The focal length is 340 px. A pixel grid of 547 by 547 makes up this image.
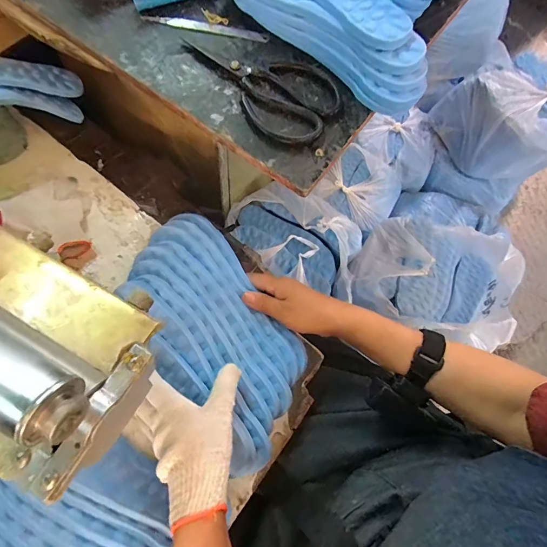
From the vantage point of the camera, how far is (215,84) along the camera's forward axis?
0.367 m

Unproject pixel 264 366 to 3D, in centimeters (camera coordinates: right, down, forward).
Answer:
(-1.1, 10.6, 39.0)

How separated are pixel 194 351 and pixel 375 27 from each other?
1.243ft

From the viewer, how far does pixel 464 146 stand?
1.019 m

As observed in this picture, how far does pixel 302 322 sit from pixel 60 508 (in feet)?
0.949

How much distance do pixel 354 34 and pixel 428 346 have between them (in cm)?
32.6

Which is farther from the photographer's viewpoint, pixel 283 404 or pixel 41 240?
pixel 283 404

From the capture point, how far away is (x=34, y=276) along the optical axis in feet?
0.827

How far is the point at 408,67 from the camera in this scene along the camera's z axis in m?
0.341

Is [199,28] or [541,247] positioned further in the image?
[541,247]

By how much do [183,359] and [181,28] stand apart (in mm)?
375

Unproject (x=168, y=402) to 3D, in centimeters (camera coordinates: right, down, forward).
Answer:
(-10.0, 12.4, 32.8)

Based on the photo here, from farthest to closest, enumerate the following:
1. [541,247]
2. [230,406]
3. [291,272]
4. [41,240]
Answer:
[541,247] → [291,272] → [230,406] → [41,240]

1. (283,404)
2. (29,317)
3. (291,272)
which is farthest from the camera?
(291,272)

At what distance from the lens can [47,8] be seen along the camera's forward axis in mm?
387

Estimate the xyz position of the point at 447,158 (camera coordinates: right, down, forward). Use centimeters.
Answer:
(55.1, -36.6, 108.4)

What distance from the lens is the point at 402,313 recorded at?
0.714 meters

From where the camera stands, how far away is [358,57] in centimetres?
35.0

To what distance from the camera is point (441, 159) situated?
1093 mm

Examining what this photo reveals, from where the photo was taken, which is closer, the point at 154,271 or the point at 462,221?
the point at 154,271

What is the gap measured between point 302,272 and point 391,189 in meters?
0.507

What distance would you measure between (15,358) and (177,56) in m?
0.343

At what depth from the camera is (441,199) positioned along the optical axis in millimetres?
1078
